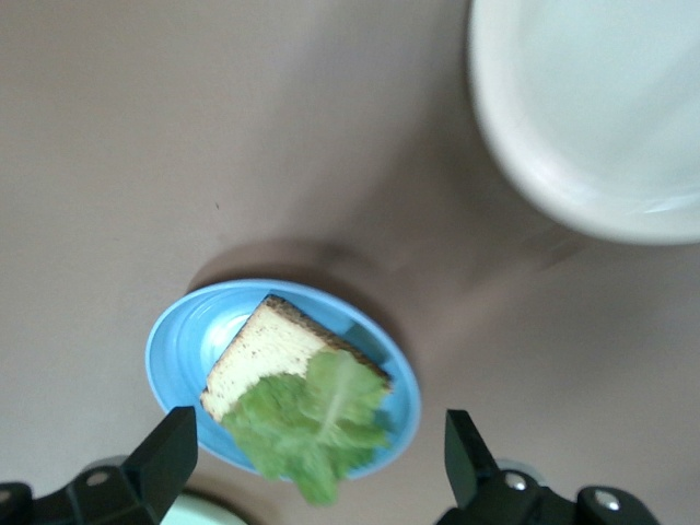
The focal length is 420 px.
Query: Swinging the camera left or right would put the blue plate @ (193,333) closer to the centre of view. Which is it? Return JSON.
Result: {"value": "left"}
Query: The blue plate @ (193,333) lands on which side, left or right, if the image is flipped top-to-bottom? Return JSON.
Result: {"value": "left"}
